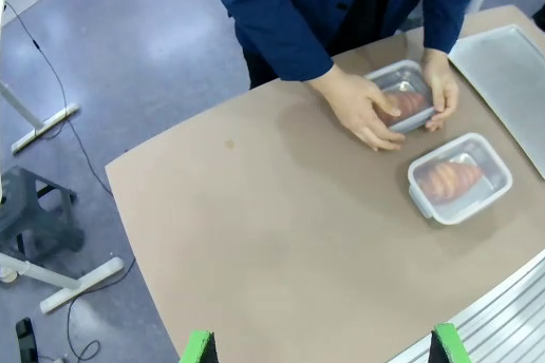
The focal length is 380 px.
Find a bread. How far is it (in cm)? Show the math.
Position in the image: (447, 180)
Edges: (440, 162), (461, 196)
Size in pixels = √((461 − 440)² + (196 − 162)²) = 40 px
Real size ≈ 7.7 cm
Depth = focal length × real size / size in pixels = 380 × 7.7 / 40 = 73.2 cm
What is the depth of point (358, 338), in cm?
62.8
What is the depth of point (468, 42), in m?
0.843
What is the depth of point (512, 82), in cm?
81.4
